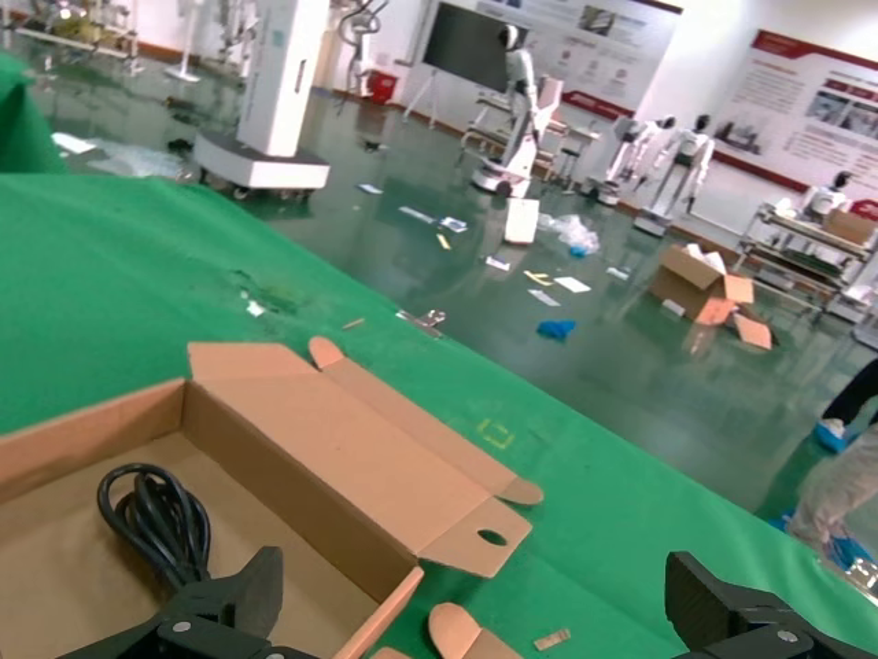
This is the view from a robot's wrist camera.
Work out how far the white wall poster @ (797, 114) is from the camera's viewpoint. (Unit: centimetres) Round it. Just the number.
539
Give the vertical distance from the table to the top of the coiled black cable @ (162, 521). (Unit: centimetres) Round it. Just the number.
3
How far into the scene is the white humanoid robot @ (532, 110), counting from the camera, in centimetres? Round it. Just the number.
487
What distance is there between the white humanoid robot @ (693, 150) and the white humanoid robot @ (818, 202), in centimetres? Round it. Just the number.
132
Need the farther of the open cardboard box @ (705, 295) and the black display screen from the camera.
black display screen
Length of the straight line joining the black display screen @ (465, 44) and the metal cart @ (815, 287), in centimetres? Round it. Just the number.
455
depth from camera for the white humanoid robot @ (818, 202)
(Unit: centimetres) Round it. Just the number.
534
